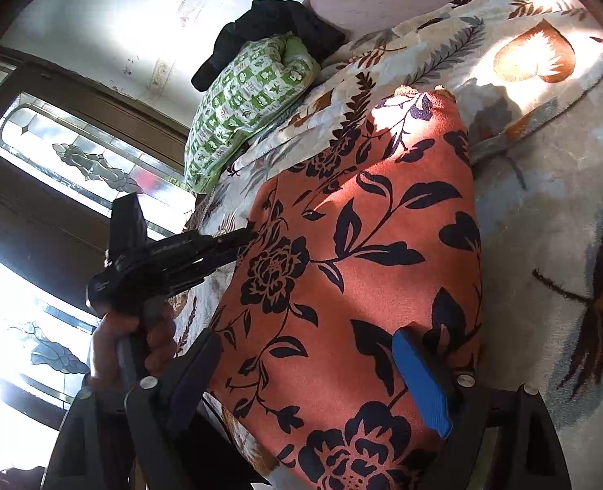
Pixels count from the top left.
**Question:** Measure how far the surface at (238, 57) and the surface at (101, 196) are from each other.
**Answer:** Around 84 centimeters

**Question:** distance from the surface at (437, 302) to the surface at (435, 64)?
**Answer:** Around 32 centimeters

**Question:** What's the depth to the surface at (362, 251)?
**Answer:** Around 14 centimeters

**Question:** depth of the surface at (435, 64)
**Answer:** Around 23 centimeters

